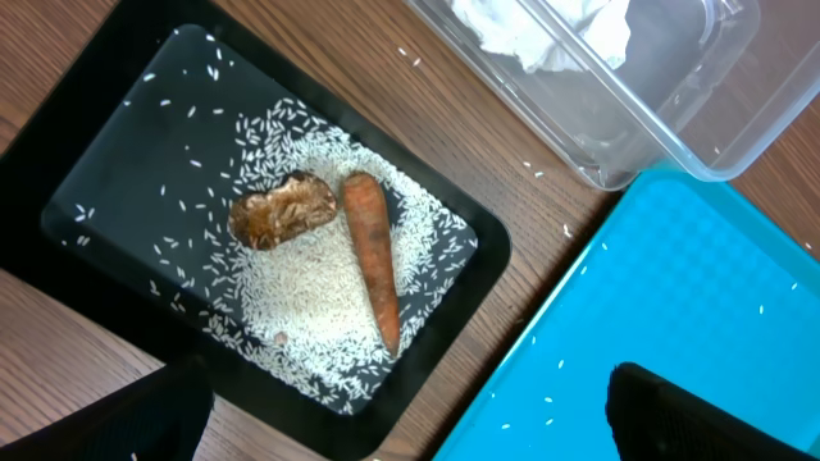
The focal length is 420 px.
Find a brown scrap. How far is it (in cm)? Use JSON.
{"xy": [283, 210], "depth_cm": 26.0}
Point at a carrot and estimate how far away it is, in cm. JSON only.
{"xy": [372, 277], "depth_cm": 27.0}
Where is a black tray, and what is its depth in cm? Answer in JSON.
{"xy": [115, 167], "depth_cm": 26.3}
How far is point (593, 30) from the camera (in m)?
0.275
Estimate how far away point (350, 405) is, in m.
0.298
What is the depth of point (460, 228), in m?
0.299
